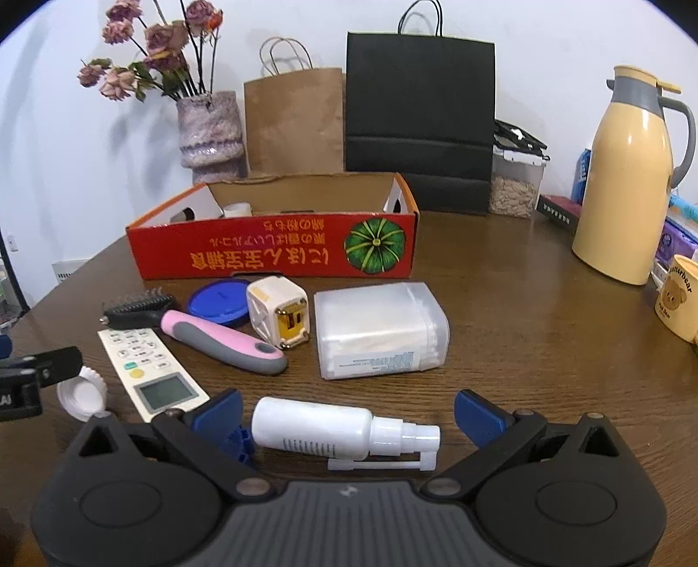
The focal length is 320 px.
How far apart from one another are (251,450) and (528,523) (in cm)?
15.4

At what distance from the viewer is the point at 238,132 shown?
0.540 metres

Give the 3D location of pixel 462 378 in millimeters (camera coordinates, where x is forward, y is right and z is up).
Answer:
(214, 78, -44)

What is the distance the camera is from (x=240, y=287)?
293mm

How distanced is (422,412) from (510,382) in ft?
0.240

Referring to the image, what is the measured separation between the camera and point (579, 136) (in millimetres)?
495

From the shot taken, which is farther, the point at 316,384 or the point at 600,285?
the point at 600,285

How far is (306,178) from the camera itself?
18.95 inches

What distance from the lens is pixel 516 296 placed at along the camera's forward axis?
30.2cm

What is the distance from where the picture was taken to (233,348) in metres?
0.209

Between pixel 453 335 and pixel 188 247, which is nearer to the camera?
pixel 453 335

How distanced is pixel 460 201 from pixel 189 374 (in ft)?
1.631

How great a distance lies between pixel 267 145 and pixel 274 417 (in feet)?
1.867

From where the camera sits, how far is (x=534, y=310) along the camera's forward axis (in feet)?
0.924

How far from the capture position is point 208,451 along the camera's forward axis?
0.067m

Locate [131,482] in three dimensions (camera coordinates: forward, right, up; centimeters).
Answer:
(4.8, -4.4, -3.4)

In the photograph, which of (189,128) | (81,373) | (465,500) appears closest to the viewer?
(465,500)

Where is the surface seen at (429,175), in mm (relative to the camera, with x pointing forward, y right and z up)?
(506, 135, 238)

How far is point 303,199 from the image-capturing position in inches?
19.81

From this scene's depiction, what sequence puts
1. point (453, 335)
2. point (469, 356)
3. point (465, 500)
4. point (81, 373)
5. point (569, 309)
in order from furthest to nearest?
point (569, 309)
point (453, 335)
point (469, 356)
point (81, 373)
point (465, 500)

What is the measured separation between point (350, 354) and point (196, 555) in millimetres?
163

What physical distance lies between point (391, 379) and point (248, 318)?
5.32 inches

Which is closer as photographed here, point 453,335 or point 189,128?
point 453,335
